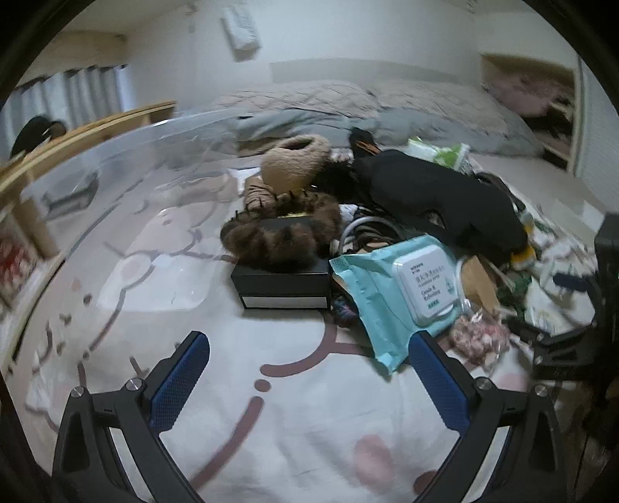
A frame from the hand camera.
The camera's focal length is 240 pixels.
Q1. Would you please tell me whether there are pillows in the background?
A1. Yes, there are.

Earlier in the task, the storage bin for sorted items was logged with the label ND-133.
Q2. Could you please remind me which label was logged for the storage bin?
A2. ND-133

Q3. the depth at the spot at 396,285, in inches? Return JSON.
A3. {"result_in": 7.3}

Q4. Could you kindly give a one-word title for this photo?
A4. Clutter

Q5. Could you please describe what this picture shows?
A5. A gripper with blue pads faces a pile of assorted items, including a furry ring on a dark box, a teal packet and a black pouch, on a patterned white cloth with pillows behind.

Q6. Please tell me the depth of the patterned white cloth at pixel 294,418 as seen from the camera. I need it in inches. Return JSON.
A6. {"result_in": 5.9}

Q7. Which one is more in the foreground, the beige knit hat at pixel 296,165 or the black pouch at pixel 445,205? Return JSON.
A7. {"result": "black pouch"}

